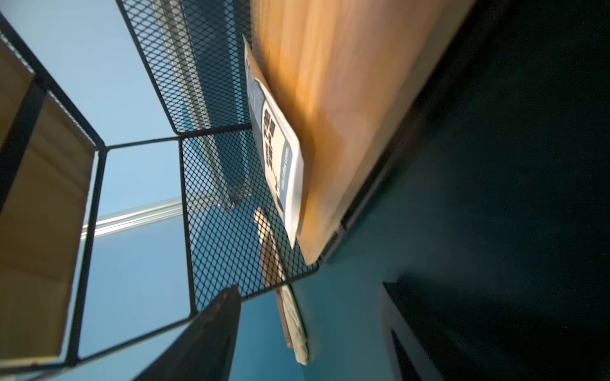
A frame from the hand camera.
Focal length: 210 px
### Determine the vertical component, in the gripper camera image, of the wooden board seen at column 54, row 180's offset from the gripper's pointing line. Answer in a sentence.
In the end effector frame, the vertical misalignment between the approach axis and the wooden board seen at column 54, row 180 is 25 millimetres up.

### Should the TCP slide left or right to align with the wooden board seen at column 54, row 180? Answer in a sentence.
To center on the wooden board seen at column 54, row 180, the arm must translate left.

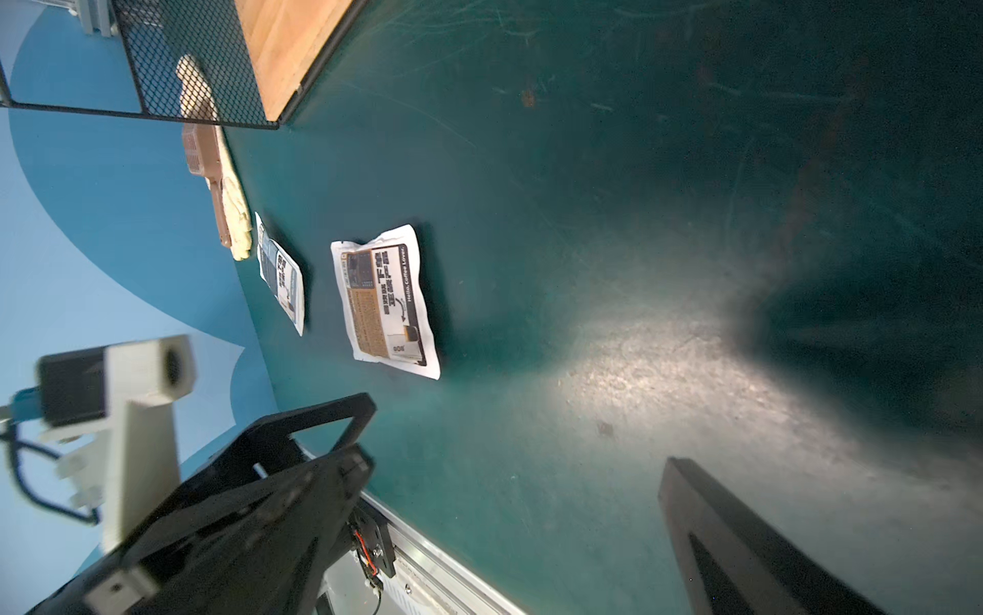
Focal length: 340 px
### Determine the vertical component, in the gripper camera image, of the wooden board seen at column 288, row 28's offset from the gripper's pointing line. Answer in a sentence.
In the end effector frame, the vertical misalignment between the approach axis and the wooden board seen at column 288, row 28 is 137 millimetres up.

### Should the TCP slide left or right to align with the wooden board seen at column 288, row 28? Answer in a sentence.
To center on the wooden board seen at column 288, row 28, the arm must translate left.

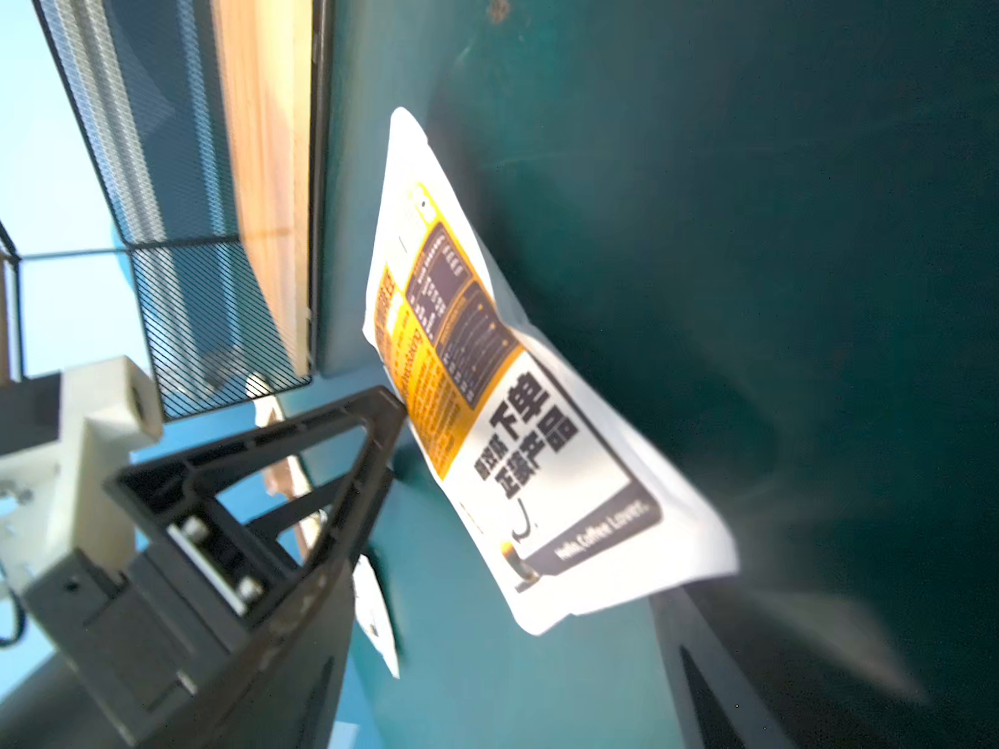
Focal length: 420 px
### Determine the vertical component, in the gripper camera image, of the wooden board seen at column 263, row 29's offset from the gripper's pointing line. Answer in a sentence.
In the end effector frame, the vertical misalignment between the approach axis and the wooden board seen at column 263, row 29 is 128 millimetres up.

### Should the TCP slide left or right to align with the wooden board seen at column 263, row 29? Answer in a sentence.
To center on the wooden board seen at column 263, row 29, the arm must translate left.

